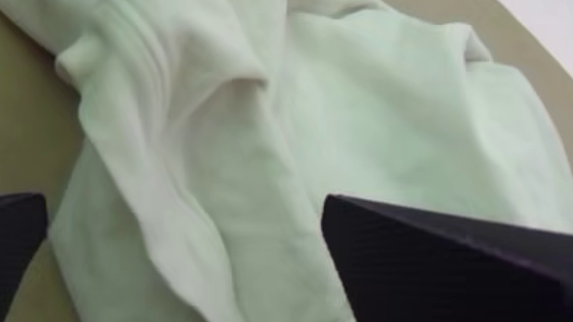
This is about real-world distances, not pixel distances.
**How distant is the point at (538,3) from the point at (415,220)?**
44.7 cm

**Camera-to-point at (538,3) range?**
43.6 cm

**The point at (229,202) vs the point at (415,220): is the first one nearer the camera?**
no

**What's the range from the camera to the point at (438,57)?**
21.0 cm

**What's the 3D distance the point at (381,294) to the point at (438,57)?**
14.3 cm

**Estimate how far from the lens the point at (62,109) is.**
22.5 cm

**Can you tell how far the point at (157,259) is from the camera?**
14.1 cm

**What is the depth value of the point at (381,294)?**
9.3 cm

